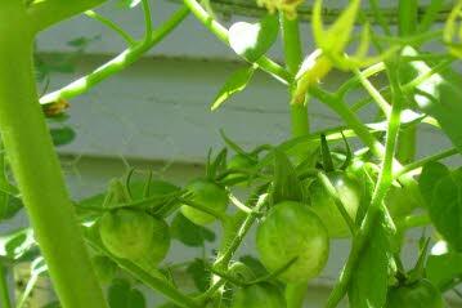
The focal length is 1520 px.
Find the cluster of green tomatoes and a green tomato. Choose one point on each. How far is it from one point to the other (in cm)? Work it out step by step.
Cluster of green tomatoes: pixel (265, 293), depth ≈ 56.6 cm
Green tomato: pixel (292, 241), depth ≈ 54.1 cm
Offset in the image plane ≈ 2.0 cm
Depth offset = 56.6 − 54.1 = 2.5 cm
Distance = √(offset in the image plane² + depth offset²) = √(2.0² + 2.5²) = 3.2 cm
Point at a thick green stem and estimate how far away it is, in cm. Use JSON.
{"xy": [360, 232], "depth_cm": 54.1}
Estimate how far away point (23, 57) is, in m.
0.474
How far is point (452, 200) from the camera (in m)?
0.539
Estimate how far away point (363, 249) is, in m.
0.541
